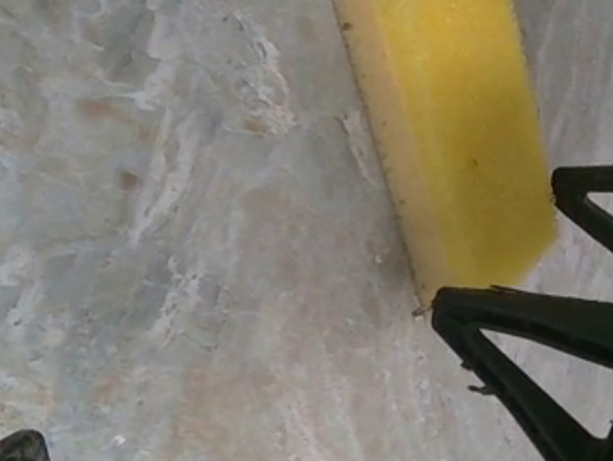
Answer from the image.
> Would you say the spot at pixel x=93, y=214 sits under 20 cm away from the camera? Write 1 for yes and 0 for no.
1
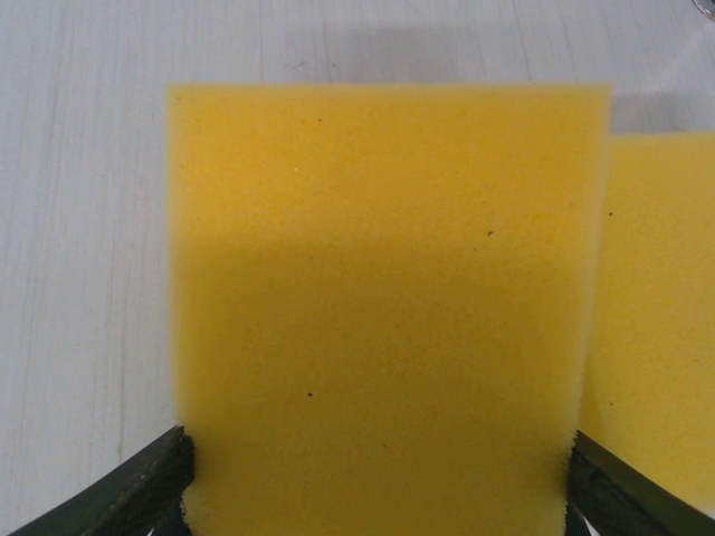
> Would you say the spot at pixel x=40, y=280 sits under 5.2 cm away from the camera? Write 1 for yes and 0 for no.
0
